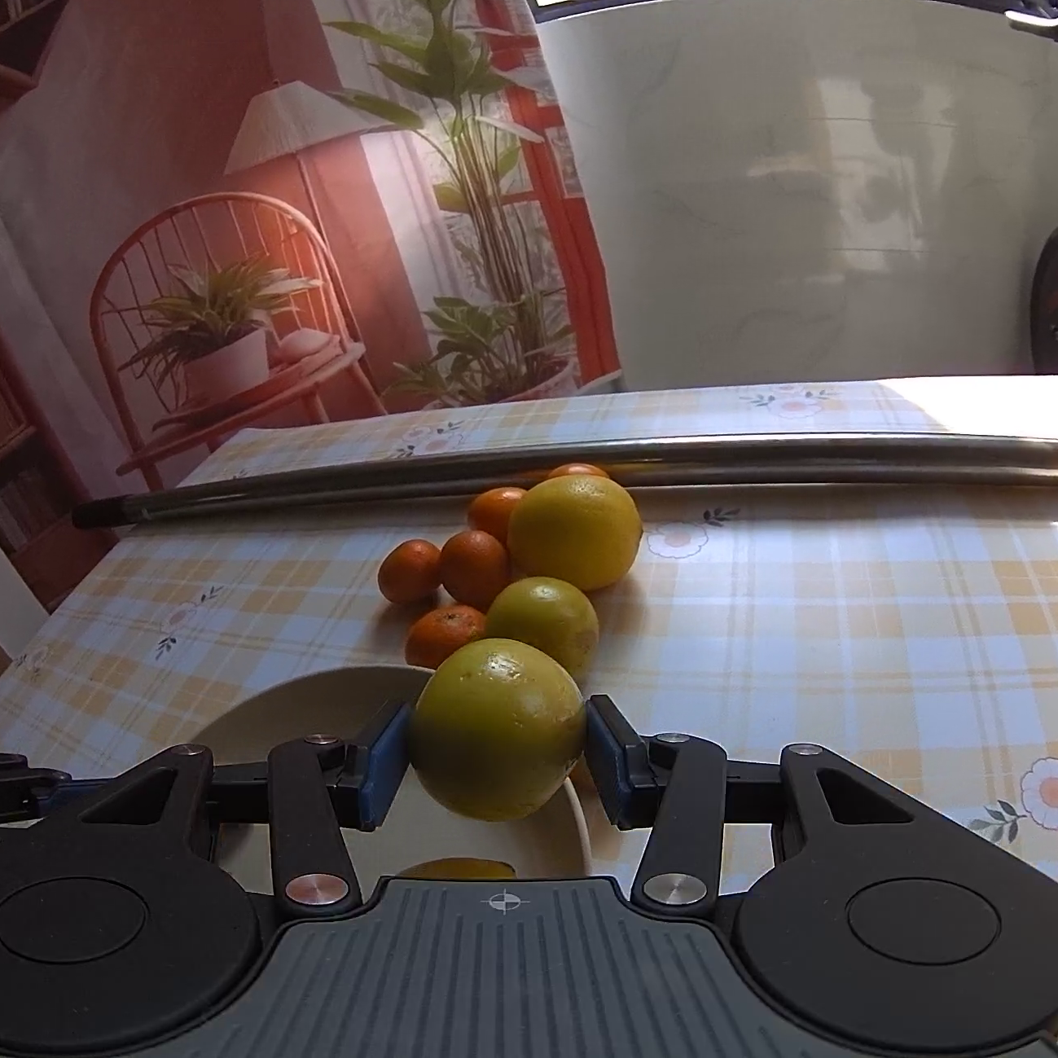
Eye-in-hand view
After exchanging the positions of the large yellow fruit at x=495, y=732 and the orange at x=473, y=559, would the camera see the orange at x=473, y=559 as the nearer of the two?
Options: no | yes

yes

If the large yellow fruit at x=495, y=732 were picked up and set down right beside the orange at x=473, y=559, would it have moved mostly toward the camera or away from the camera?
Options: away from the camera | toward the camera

away from the camera

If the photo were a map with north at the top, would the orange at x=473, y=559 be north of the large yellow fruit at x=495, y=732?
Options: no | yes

yes

